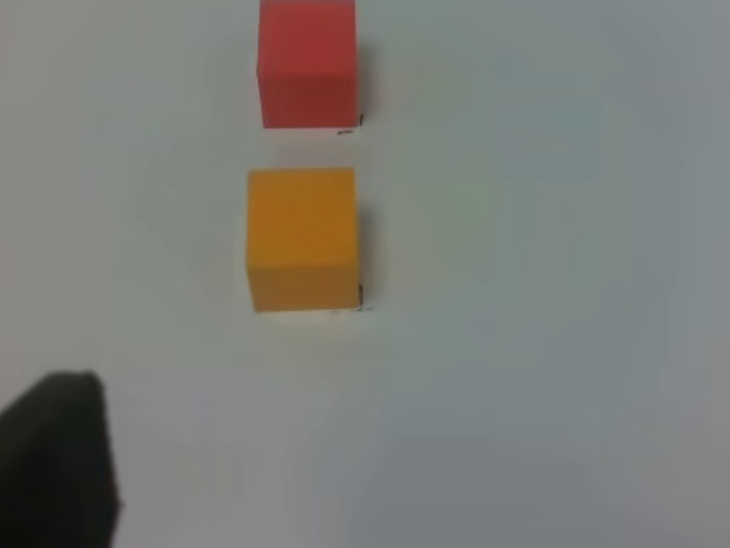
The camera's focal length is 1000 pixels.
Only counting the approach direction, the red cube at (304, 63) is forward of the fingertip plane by 295 mm.
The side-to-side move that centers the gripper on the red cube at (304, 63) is 30 mm left.
